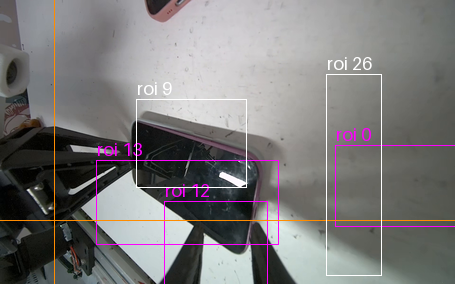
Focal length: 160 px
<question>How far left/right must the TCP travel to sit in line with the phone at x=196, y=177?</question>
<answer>2.3 cm to the left</answer>
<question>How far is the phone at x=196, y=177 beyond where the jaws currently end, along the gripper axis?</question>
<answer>4.4 cm</answer>
